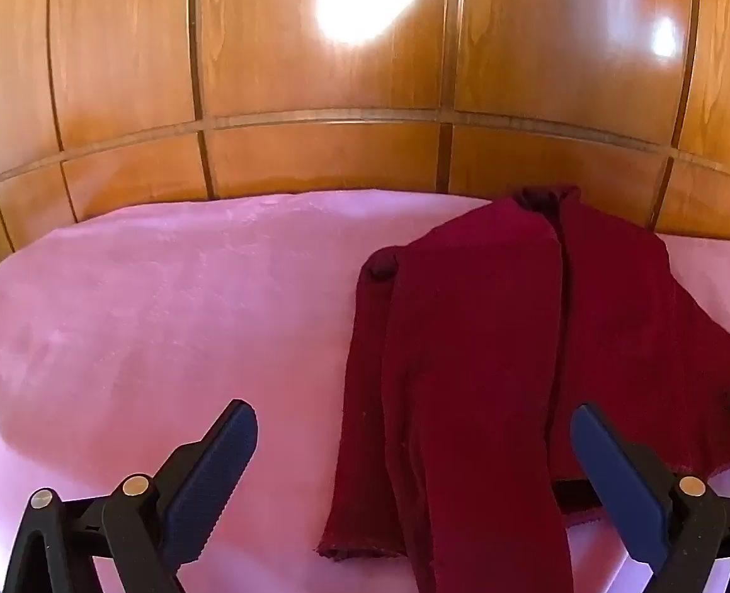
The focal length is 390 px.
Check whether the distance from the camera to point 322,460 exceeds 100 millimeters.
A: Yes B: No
A
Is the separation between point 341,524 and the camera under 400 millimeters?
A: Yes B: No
A
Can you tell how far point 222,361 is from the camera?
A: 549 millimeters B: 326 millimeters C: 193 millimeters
B
